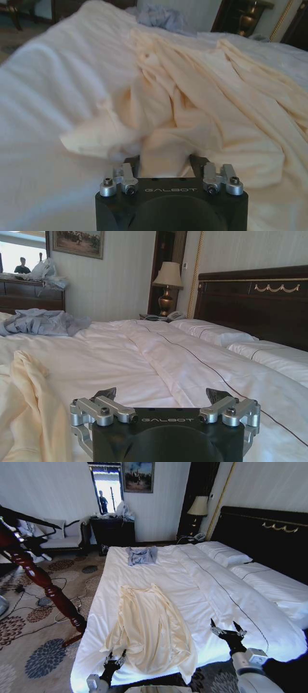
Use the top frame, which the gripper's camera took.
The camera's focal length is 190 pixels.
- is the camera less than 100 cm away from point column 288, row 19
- Nope.
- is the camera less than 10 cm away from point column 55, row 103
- Nope.
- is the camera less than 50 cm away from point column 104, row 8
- Nope.
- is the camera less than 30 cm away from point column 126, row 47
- Nope.
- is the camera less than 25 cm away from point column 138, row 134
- Yep.
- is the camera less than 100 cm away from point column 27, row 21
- Nope.
